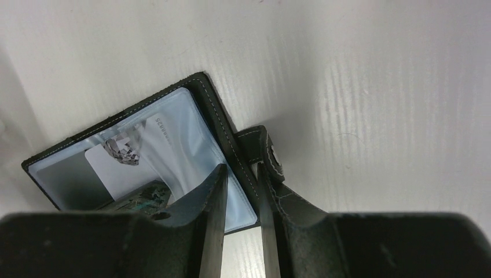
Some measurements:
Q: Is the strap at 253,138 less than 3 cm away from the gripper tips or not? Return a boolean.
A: true
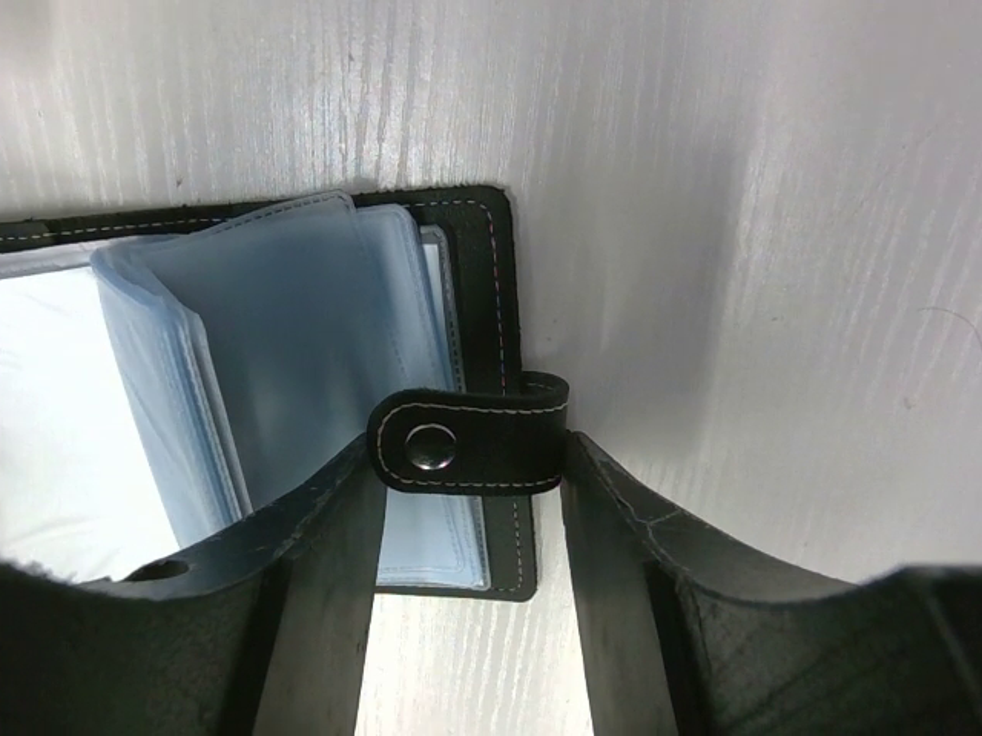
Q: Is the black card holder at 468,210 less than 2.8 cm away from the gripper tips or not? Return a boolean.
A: false
